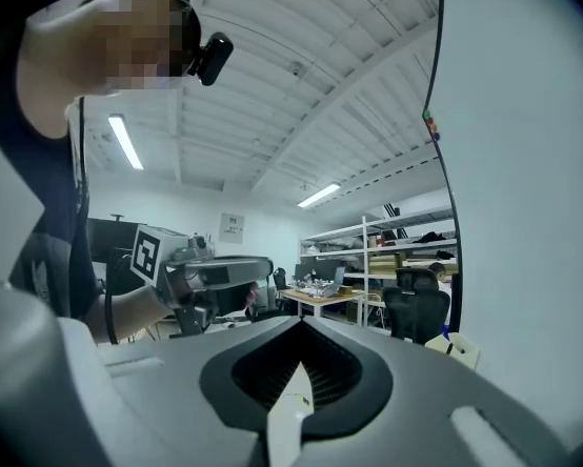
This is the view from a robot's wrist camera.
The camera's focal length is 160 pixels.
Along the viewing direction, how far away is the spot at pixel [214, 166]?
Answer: Approx. 270.0 centimetres
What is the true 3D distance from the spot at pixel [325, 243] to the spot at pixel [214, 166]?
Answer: Approx. 312.0 centimetres
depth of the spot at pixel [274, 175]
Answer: Approx. 294.3 centimetres
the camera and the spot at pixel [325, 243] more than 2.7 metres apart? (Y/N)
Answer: Y
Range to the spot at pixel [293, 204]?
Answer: Approx. 403.5 centimetres
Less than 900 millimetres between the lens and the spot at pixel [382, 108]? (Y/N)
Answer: N
